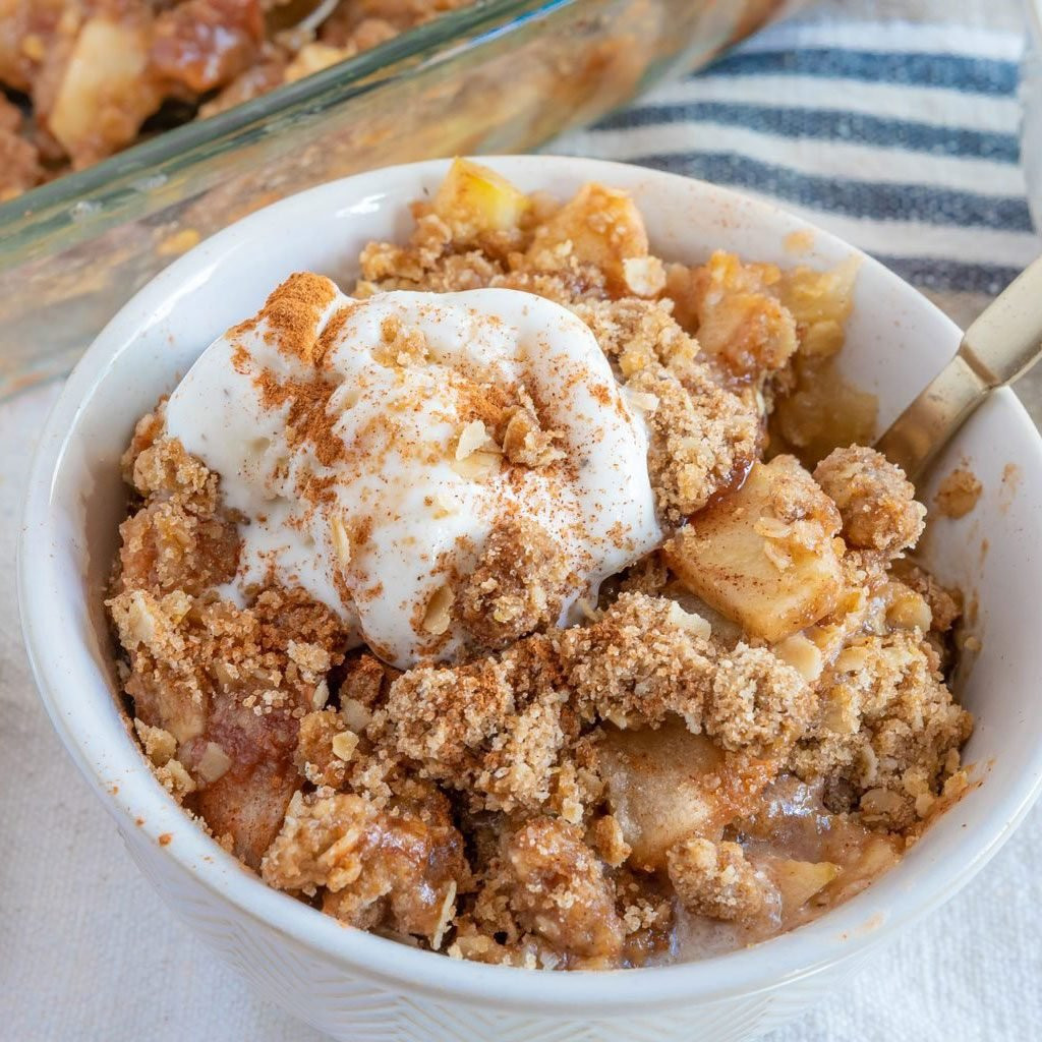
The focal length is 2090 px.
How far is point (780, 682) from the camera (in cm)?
24.4
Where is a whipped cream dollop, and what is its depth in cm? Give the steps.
Location: (411, 449)
Opposite edges: (166, 420), (645, 470)
Size in pixels = sqrt((645 - 166)**2 + (470 - 420)**2) = 482 px
True size ~ 6.0 cm
Distance = focal length * true size / size in pixels = 2090 * 6.0 / 482 = 26.0 cm
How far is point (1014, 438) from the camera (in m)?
0.272
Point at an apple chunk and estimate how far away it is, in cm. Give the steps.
Location: (765, 552)
Opposite edges: (712, 605), (821, 490)
Size in pixels = sqrt((821 - 712)**2 + (605 - 490)**2) = 158 px
True size ~ 1.9 cm
Distance = focal length * true size / size in pixels = 2090 * 1.9 / 158 = 25.1 cm
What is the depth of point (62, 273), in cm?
35.7
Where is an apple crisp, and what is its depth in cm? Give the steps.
Location: (525, 636)
Opposite edges: (125, 461), (963, 742)
Size in pixels = sqrt((963 - 125)**2 + (742 - 461)**2) = 884 px
True size ~ 10.7 cm
Distance = focal length * true size / size in pixels = 2090 * 10.7 / 884 = 25.3 cm
